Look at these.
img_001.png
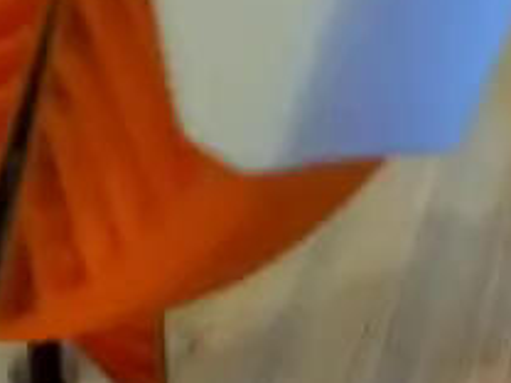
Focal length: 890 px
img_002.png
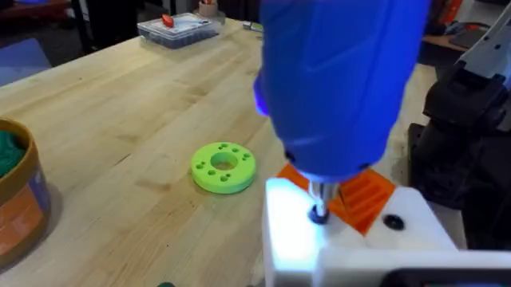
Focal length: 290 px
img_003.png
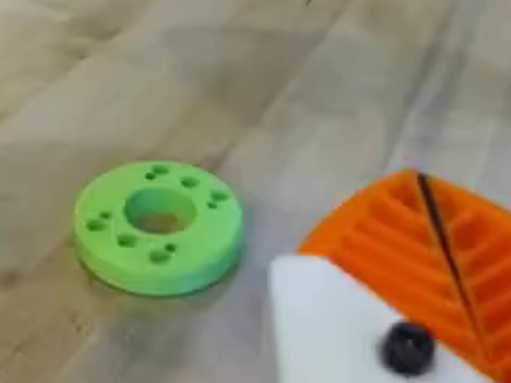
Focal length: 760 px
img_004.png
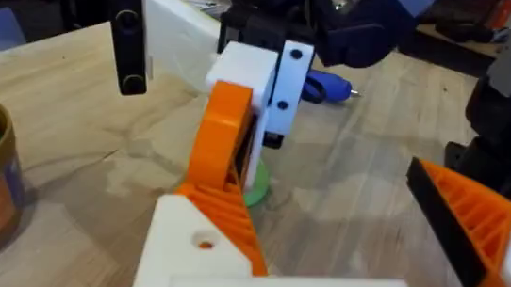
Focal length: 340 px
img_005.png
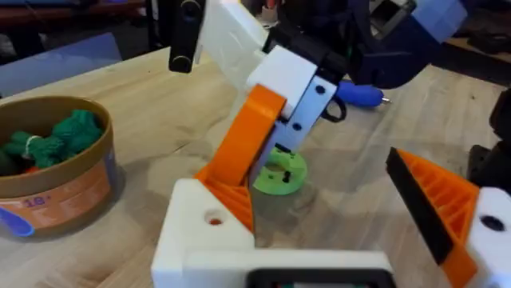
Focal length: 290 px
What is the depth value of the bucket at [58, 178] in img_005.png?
25.9 cm
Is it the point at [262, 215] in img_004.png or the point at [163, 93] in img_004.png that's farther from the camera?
the point at [163, 93] in img_004.png
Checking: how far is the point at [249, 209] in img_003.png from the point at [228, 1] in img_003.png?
27.1 cm
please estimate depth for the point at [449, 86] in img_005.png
74.3 cm
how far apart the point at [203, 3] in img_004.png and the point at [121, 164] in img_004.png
55.3 cm
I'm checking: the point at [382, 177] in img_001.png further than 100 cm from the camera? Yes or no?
no
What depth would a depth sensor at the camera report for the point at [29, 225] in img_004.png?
31.1 cm
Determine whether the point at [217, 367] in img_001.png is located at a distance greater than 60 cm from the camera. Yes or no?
no
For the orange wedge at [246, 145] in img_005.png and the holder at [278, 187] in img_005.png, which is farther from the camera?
the holder
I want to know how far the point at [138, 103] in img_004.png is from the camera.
50.8 cm
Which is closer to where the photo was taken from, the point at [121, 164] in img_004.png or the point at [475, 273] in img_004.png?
the point at [475, 273] in img_004.png
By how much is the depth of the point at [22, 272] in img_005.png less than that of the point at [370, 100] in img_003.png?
27.1 cm
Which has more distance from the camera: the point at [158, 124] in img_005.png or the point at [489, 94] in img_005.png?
the point at [489, 94] in img_005.png
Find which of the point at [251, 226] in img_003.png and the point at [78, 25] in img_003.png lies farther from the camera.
the point at [78, 25] in img_003.png
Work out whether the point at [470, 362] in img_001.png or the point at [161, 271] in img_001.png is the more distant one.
the point at [470, 362] in img_001.png
